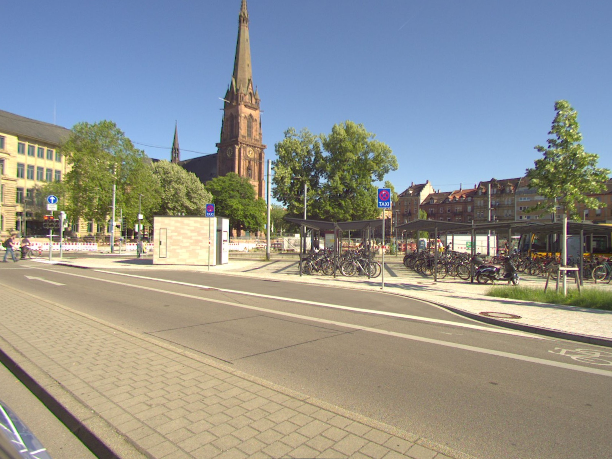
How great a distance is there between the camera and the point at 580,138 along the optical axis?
11161 millimetres

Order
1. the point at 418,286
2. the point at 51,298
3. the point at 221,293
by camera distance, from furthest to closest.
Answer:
the point at 418,286 > the point at 221,293 > the point at 51,298

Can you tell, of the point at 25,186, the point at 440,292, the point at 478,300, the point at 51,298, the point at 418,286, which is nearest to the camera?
the point at 51,298

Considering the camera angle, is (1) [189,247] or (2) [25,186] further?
(2) [25,186]

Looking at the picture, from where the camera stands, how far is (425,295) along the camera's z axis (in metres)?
11.1

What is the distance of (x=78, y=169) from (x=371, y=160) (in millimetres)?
49684

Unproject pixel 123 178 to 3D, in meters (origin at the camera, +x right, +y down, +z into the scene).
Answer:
(-29.68, -8.01, 62.36)

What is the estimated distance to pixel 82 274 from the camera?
57.1ft

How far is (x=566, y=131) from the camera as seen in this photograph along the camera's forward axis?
11454mm

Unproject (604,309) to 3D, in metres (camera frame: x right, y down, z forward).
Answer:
(7.26, 1.89, 9.21)

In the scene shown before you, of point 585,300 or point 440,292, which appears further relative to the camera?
point 440,292

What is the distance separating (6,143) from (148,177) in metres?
25.2

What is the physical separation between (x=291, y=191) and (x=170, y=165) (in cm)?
2758

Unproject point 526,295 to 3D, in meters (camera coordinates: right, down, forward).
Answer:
(6.45, 1.89, 11.13)

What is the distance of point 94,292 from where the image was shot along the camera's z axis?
10879 millimetres

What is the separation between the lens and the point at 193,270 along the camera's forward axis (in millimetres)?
19919

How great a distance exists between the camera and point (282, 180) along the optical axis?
60646 mm

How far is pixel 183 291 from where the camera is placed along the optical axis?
11.7m

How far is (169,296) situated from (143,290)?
180cm

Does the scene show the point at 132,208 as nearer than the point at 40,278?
No

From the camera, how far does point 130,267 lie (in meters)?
20.7

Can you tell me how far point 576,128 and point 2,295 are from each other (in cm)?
1587

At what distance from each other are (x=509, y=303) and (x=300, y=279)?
8.14 meters
